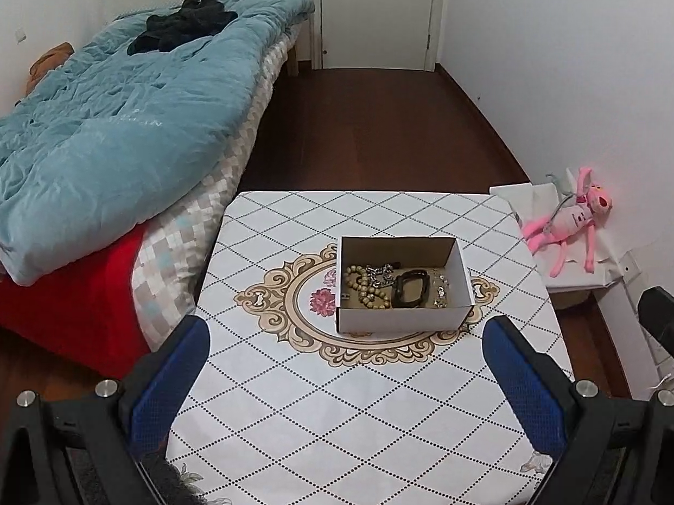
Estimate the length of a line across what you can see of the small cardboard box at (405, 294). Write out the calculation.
True size ~ 13.9 cm
Edge pixels: (405, 237), (405, 333)
Size in pixels = 333 - 237 = 96 px
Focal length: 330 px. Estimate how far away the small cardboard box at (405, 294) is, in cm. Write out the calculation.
Distance from the camera = focal length * true size / size in pixels = 330 * 13.9 / 96 = 47.8 cm
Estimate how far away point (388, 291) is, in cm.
49.2
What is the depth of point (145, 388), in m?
0.067
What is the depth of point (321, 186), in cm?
134.1
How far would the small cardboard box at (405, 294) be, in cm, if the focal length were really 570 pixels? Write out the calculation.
Distance from the camera = focal length * true size / size in pixels = 570 * 13.9 / 96 = 82.5 cm
